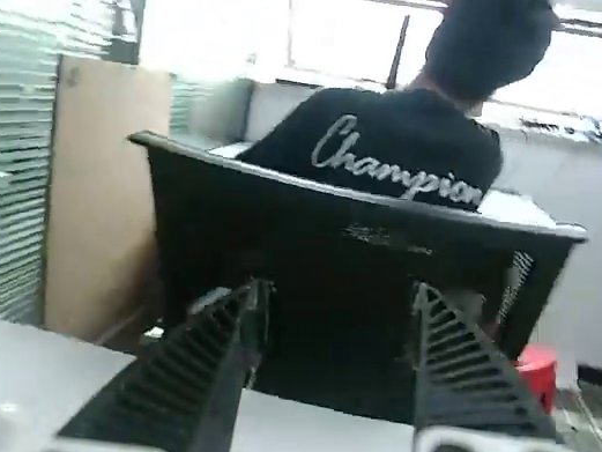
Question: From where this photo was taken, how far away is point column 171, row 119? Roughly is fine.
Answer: 151 cm

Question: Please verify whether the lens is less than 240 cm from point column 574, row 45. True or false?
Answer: true

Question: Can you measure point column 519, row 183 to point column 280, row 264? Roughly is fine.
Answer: 157 cm

